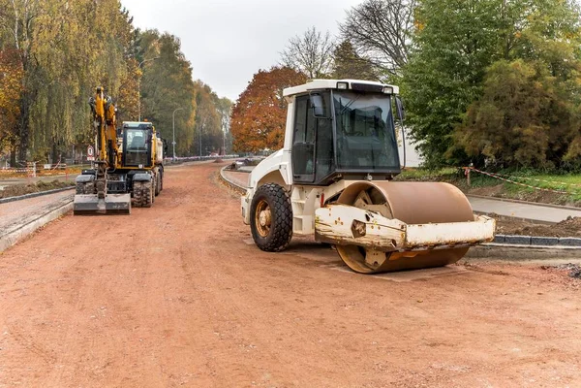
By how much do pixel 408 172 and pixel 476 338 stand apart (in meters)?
25.8

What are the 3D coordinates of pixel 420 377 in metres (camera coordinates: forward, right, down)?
(4.32, 1.04, 1.47)

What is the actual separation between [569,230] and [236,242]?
7194 millimetres

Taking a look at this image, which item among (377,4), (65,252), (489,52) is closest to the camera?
(65,252)

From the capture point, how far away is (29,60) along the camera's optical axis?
36.8m

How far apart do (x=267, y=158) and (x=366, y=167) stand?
2480 mm

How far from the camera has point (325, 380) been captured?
4.30m

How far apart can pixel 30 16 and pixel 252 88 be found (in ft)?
57.5

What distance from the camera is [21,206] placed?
758 inches

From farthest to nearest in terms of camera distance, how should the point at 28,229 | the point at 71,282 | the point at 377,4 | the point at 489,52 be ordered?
the point at 377,4 → the point at 489,52 → the point at 28,229 → the point at 71,282

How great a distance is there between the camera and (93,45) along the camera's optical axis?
3678cm

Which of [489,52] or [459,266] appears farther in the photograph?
[489,52]

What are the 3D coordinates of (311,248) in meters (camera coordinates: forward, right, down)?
(10.53, 0.41, 1.07)

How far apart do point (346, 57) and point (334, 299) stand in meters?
31.6

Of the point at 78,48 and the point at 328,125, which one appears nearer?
the point at 328,125

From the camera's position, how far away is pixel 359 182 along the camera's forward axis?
8.14 metres

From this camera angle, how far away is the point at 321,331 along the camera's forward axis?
5.51 m

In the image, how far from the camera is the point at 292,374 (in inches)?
173

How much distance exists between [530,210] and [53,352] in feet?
47.8

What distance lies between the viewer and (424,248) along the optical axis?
7418mm

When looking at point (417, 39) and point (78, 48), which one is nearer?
point (417, 39)

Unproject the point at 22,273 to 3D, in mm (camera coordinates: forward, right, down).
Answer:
(8281, -4103, 1209)

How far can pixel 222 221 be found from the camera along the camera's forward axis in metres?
15.1
